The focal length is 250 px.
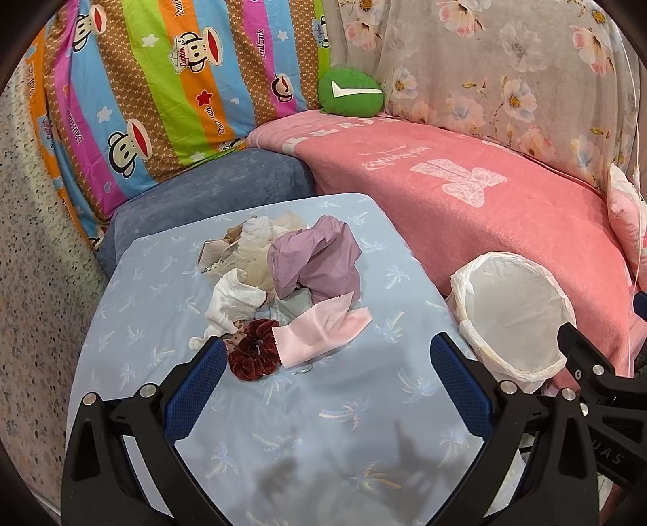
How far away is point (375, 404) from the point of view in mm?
244

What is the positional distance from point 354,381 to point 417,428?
9.3cm

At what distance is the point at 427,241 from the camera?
54.6cm

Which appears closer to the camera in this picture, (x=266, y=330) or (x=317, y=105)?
(x=266, y=330)

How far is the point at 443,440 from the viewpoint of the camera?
0.654 ft

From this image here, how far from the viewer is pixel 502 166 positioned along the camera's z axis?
0.63 meters

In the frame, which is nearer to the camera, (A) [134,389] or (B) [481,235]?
(A) [134,389]

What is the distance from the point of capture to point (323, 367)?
0.928 feet

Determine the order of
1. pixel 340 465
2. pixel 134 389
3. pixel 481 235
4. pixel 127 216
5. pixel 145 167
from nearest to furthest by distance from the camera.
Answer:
1. pixel 340 465
2. pixel 134 389
3. pixel 481 235
4. pixel 127 216
5. pixel 145 167

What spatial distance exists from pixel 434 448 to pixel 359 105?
1358 millimetres

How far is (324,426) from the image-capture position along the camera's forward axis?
0.23m

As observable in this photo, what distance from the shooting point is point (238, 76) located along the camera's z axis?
77.3 centimetres

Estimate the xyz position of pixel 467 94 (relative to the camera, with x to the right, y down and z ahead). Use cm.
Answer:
(58.7, -72.1, 75.4)

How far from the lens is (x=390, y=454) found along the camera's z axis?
0.20 metres

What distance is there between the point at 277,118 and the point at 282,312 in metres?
1.08

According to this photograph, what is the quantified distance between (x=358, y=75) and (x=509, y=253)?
1.22m

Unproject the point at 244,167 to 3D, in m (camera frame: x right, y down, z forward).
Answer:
(-0.314, -0.358, 0.835)

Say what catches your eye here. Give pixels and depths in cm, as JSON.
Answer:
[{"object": "pink blanket", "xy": [464, 211], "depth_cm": 45.3}, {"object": "scrunchie", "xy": [254, 354], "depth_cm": 27.8}, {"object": "striped monkey-pattern sheet", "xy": [170, 93], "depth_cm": 61.8}, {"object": "pink swatch", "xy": [319, 331], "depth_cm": 27.9}]
